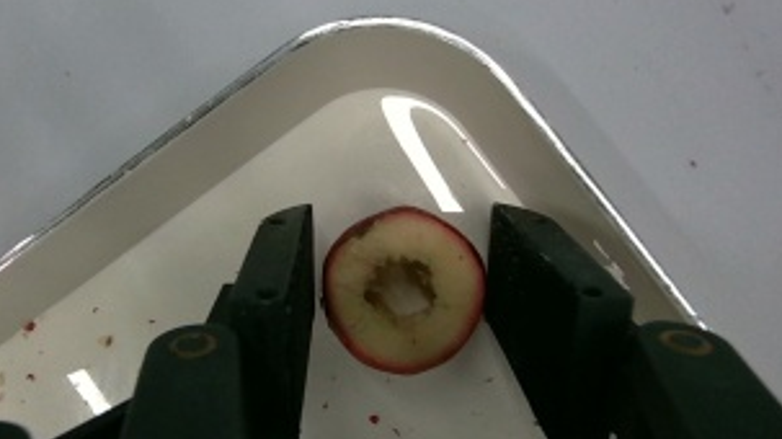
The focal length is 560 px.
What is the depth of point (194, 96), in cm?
12.7
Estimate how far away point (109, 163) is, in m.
0.128
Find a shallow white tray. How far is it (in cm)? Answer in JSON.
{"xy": [378, 120], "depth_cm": 11.9}
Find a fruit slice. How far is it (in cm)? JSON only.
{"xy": [403, 275], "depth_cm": 10.0}
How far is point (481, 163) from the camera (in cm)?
11.5
